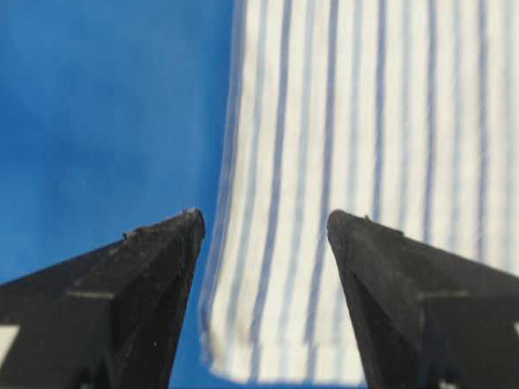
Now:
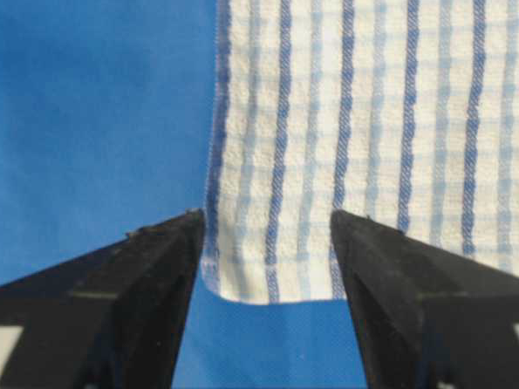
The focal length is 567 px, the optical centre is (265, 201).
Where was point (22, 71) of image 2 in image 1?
[38, 167]
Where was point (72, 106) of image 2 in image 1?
[75, 198]
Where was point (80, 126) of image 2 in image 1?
[80, 214]
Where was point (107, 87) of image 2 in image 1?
[106, 185]
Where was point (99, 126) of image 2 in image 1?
[95, 215]
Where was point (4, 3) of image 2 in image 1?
[32, 114]
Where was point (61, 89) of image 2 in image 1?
[68, 183]
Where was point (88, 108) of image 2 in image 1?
[88, 200]
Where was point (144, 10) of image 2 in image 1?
[142, 128]
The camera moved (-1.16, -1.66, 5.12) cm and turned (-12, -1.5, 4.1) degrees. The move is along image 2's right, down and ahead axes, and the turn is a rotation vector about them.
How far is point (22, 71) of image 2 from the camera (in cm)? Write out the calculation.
Match in image 1: (38, 167)
Lens distortion: small
With the camera's turn undone = (38, 167) rotated by (12, 1.5, -4.1) degrees = (42, 62)
Shift in x = 42 − 22 = 20 px
Pixels from centre = 42 − 265 = -223 px
Depth = (focal length × move right − pixels from centre × move ahead) ÷ shift = (567 × (-1.16) − (-223) × 5.12) ÷ 20 = (-657.72 − (-1141.76)) ÷ 20 = 484.04 ÷ 20 = 24.2 cm
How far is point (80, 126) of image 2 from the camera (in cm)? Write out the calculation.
Match in image 1: (80, 214)
Lens distortion: small
With the camera's turn undone = (80, 214) rotated by (12, 1.5, -4.1) degrees = (91, 107)
Shift in y = 107 − 126 = -19 px
Pixels from centre = 107 − 201 = -94 px
Depth = (focal length × move down − pixels from centre × move ahead) ÷ shift = (567 × (-1.66) − (-94) × 5.12) ÷ (-19) = (-941.22 − (-481.28)) ÷ (-19) = -459.94 ÷ (-19) = 24.2 cm
